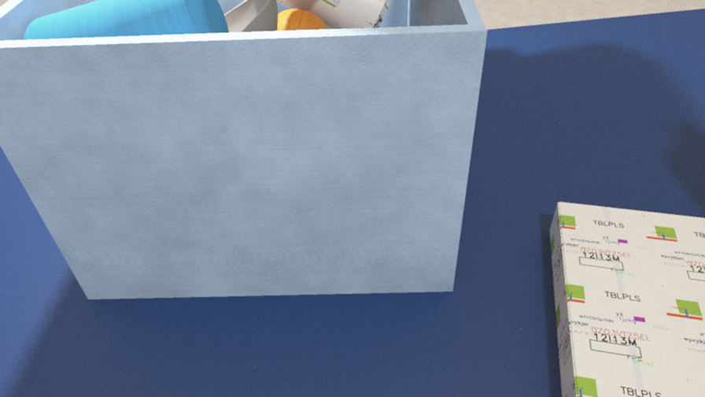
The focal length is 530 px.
The spot at pixel (482, 163) is farther from the camera than the spot at pixel (407, 212) by 183 mm.
Of the spot at pixel (621, 112) and the spot at pixel (90, 64), the one with the larger depth is the spot at pixel (621, 112).
The range from the camera to the spot at pixel (538, 294) is 427 mm.
From the camera's viewpoint, the closer of the spot at pixel (144, 9) and the spot at pixel (601, 276) is the spot at pixel (144, 9).
The vector from the spot at pixel (90, 64) to the spot at pixel (407, 212) has a length of 219 mm.
